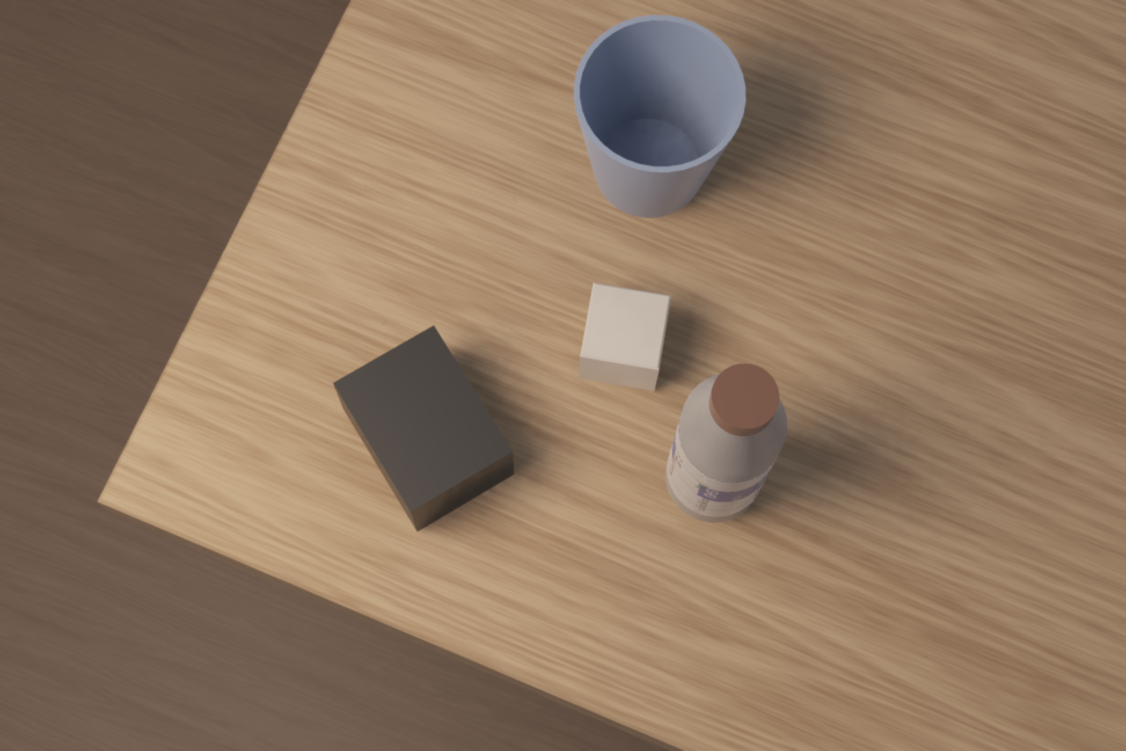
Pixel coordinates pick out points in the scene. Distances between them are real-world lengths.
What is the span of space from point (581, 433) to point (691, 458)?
118 mm

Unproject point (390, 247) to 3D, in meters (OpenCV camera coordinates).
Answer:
(-0.094, -0.069, 0.964)

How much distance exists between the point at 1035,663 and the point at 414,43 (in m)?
0.474

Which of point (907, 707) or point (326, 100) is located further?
point (326, 100)

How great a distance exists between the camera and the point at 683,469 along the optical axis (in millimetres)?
859

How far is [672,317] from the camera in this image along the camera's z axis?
0.955m

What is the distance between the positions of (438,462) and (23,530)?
0.845m

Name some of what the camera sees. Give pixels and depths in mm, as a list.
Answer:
- block (426, 427): 884 mm
- bottle (726, 443): 803 mm

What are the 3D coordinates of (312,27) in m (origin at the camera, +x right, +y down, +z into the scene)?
(-0.246, -0.342, 1.750)

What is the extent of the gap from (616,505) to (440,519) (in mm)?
92

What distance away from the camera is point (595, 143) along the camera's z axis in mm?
881

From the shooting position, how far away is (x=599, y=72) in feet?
3.010

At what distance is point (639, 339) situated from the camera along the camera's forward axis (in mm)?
908

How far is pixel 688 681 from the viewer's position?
90.0cm

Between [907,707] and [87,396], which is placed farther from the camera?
[87,396]

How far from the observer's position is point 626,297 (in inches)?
36.00

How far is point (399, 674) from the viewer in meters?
1.571

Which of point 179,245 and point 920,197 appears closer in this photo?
point 920,197
